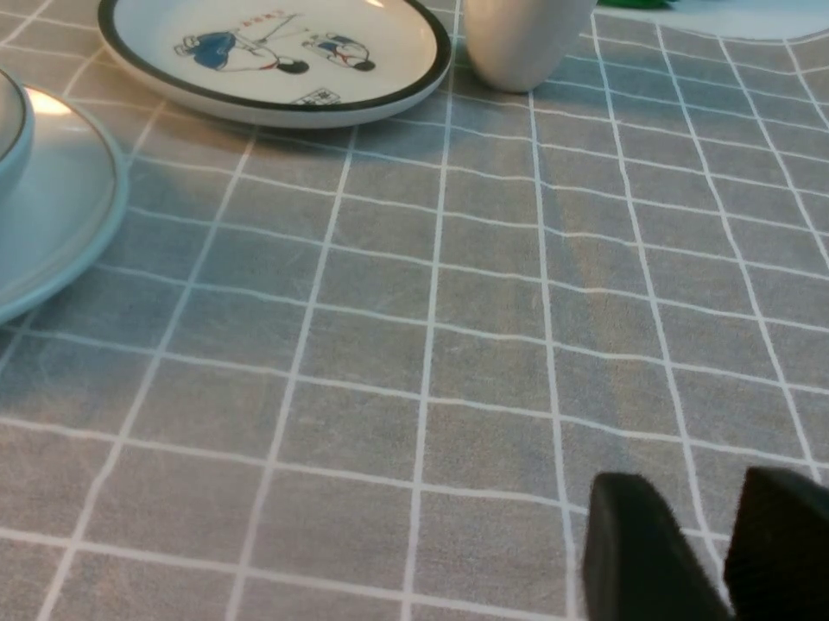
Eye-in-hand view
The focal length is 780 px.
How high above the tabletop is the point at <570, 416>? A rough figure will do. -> It's 0 millimetres up.
